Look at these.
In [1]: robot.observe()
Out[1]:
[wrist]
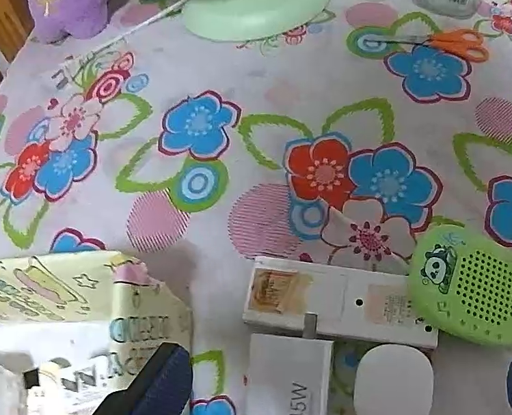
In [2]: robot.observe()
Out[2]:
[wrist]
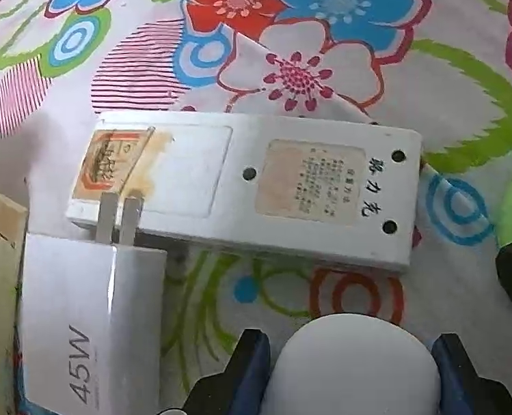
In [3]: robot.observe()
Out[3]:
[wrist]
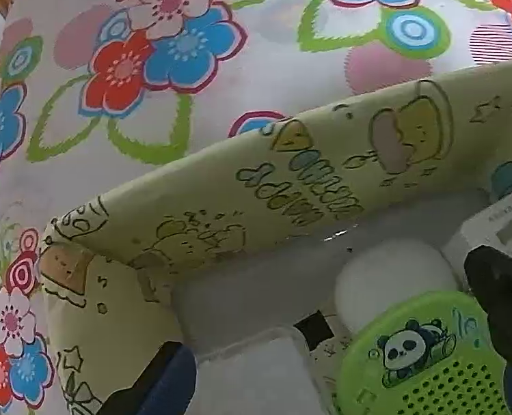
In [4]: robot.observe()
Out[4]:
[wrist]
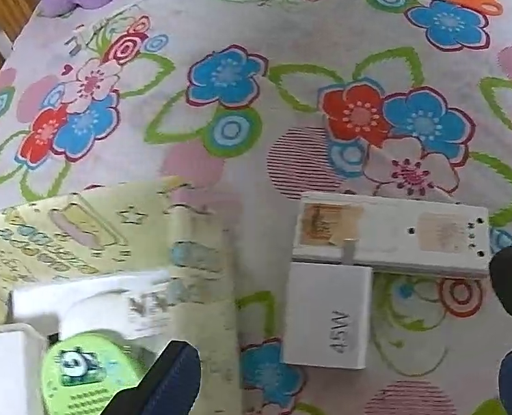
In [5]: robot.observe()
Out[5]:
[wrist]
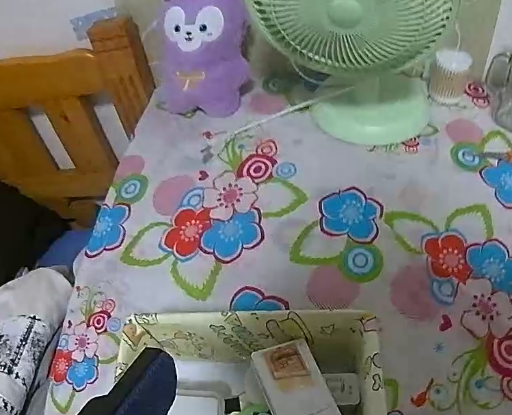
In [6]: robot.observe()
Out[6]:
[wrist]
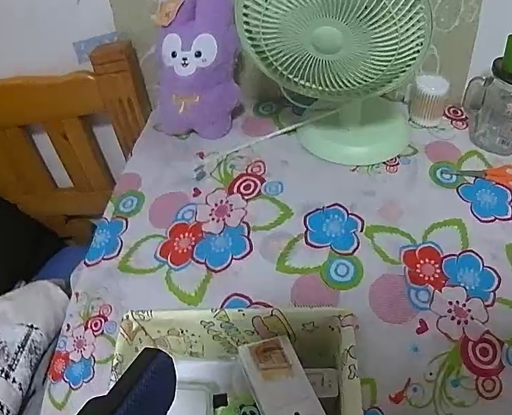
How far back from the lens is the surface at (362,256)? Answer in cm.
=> 47.7 centimetres
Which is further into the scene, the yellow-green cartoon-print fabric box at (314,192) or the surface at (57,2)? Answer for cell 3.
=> the surface at (57,2)
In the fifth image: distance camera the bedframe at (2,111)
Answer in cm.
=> 73.6 centimetres
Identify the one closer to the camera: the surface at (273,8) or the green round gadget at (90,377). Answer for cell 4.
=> the green round gadget at (90,377)
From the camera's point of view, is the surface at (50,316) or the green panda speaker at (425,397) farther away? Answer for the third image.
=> the green panda speaker at (425,397)
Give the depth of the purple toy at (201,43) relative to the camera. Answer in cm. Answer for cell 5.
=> 54.9 centimetres
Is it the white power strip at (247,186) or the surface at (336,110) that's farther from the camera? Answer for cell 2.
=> the surface at (336,110)
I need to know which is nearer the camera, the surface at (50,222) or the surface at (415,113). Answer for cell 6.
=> the surface at (415,113)
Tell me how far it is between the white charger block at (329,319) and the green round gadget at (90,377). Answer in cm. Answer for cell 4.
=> 14.0 centimetres
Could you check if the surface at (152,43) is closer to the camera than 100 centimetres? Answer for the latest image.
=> yes
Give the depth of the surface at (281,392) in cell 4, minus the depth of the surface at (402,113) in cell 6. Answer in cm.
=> -40.3 centimetres
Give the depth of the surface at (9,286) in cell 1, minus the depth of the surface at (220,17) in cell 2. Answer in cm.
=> 3.9 centimetres
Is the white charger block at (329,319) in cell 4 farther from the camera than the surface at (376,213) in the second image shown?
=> yes
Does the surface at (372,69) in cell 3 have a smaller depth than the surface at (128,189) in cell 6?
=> yes
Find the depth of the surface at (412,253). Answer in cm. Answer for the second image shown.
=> 12.7 centimetres
